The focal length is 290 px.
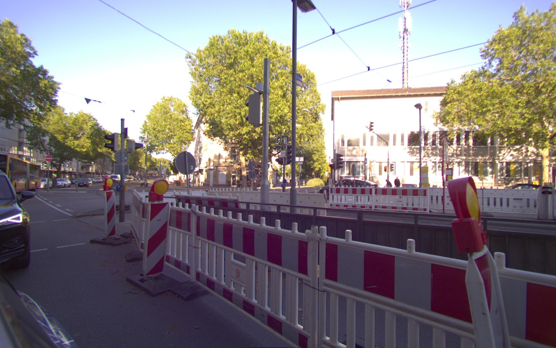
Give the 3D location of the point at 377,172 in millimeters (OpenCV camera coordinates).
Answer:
(13659, -120, 38106)

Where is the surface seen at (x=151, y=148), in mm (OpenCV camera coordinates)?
(-25984, -5144, 61619)

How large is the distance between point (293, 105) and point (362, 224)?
6.04m

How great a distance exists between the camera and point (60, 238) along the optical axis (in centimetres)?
713

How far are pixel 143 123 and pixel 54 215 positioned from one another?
58.4m

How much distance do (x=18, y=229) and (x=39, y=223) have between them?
6.76 m

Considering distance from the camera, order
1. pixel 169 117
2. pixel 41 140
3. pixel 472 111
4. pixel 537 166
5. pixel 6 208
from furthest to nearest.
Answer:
pixel 41 140
pixel 169 117
pixel 537 166
pixel 472 111
pixel 6 208

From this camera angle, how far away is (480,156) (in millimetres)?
35220

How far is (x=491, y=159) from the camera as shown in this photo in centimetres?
3493

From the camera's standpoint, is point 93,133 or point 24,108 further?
point 93,133

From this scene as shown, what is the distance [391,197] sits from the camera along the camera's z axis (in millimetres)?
13587

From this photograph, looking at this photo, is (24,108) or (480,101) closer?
(480,101)

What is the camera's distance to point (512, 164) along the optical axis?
35.0 metres

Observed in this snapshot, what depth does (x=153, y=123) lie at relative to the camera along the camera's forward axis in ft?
205

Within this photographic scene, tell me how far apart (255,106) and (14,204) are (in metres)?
4.29

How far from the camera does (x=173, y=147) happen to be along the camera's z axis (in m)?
59.0

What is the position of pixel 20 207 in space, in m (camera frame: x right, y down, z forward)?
(-4.22, 0.56, 4.83)

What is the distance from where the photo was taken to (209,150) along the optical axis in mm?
54776

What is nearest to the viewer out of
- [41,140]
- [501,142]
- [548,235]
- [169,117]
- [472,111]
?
[548,235]

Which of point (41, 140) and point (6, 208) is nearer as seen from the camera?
point (6, 208)

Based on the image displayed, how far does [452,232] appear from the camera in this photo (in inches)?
330

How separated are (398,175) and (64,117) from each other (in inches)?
2706

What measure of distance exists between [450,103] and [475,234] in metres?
26.3
